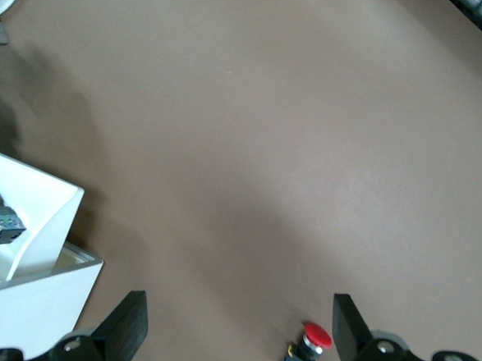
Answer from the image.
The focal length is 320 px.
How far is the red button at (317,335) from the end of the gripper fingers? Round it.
11 inches
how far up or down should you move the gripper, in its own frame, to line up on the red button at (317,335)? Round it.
down by 6 inches
